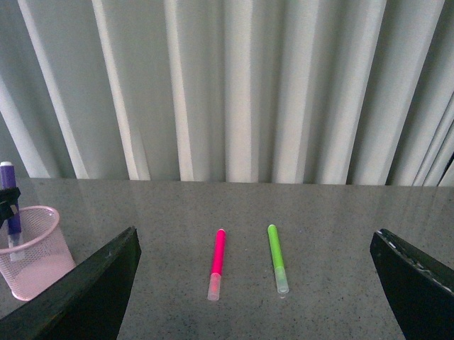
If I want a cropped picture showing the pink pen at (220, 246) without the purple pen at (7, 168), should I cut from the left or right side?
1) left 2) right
1
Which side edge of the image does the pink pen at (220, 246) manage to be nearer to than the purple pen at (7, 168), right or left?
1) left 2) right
2
